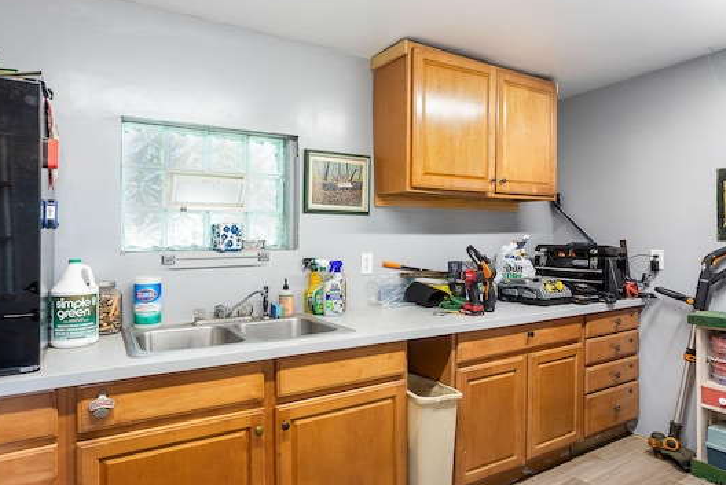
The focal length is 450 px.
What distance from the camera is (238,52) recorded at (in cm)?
217

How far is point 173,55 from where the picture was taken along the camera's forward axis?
201cm

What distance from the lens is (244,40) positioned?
2.18m

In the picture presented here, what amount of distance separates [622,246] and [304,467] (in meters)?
2.49

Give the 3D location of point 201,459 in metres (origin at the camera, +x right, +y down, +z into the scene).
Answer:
(-0.53, 0.71, 1.45)

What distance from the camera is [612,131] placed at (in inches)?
122

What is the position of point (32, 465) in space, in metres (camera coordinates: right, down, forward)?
(-0.92, 0.62, 1.21)

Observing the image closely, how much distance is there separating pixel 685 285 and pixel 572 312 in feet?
2.81

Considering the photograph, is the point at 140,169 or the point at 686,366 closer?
the point at 140,169

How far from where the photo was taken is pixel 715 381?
2.40m

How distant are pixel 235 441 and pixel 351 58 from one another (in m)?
2.02

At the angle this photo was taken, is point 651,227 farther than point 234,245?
Yes

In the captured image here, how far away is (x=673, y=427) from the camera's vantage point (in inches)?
103

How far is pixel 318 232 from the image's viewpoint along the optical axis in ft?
7.83

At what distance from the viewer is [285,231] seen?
7.82 ft

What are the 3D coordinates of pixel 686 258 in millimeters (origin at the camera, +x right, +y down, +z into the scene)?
(1931, 100, 2702)

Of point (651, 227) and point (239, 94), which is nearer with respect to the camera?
point (239, 94)

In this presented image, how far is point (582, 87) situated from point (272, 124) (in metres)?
2.21

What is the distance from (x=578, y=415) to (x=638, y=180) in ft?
5.09

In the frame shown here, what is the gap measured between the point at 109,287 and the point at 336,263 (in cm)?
103

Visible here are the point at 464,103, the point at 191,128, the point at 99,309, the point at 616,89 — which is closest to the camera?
the point at 99,309

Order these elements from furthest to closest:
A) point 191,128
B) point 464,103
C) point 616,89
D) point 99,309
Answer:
1. point 616,89
2. point 464,103
3. point 191,128
4. point 99,309

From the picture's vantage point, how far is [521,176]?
2.78 m
